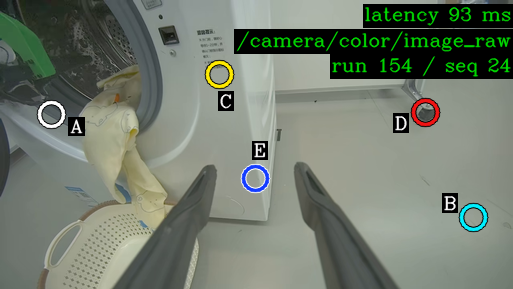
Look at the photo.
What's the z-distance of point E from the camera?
~0.401 m
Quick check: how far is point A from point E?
~0.434 m
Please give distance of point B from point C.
~0.711 m
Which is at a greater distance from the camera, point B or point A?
Point B
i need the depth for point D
~0.782 m
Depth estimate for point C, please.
~0.264 m
